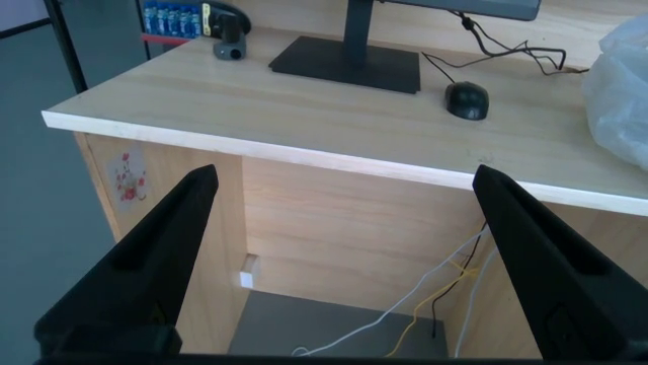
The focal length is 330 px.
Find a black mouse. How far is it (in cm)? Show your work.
Location: (467, 95)
Endpoints: (446, 101), (488, 101)
Size in the image = 488 - 446 = 42 px
Actual size: about 5.2 cm
Depth = focal length * actual size / size in the image = 330 * 5.2 / 42 = 40.9 cm
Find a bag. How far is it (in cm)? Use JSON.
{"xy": [615, 84], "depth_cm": 37.0}
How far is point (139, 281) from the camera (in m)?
0.07
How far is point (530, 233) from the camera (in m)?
0.09
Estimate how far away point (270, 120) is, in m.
0.36
